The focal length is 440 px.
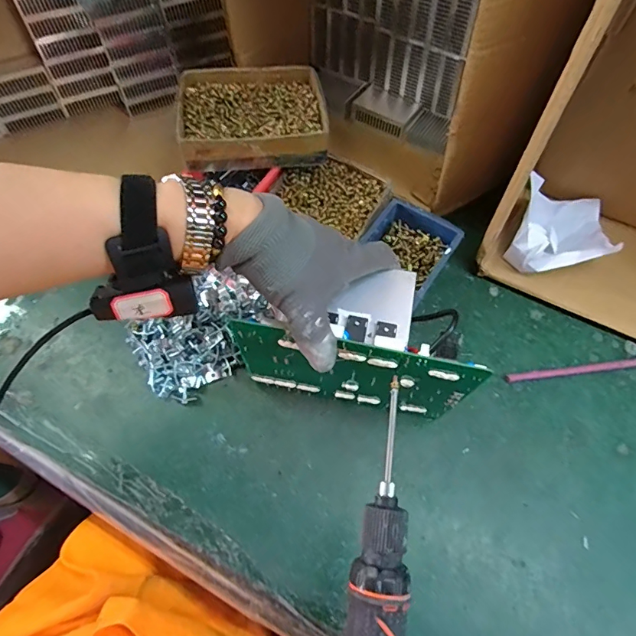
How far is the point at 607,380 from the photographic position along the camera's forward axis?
0.466 m

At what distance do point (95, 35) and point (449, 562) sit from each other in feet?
2.538

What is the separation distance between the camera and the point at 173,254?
278mm

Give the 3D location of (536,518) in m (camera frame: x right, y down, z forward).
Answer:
(0.200, 0.184, 0.403)

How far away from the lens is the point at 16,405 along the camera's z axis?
0.449 m

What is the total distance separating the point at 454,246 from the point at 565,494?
272 millimetres

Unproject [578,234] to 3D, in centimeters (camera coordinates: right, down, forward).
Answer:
(32.4, -10.4, 54.7)

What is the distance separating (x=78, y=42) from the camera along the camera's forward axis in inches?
24.25

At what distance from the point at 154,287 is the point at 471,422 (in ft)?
1.088

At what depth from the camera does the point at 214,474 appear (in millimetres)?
422

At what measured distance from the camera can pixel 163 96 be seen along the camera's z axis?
661 millimetres

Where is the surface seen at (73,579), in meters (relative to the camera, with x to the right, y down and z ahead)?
(-0.263, 0.281, 0.470)

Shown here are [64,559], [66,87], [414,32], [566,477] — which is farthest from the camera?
[66,87]

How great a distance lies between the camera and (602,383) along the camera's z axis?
18.27 inches

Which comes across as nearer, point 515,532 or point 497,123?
point 515,532

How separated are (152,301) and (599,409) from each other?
445mm

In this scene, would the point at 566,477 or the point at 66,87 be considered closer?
the point at 566,477

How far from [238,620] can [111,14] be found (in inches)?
30.62

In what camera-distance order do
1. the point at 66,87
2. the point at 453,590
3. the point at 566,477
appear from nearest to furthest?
the point at 453,590
the point at 566,477
the point at 66,87

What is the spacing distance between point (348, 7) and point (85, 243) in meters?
0.519

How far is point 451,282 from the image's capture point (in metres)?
0.527

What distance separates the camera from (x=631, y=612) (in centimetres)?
36.9
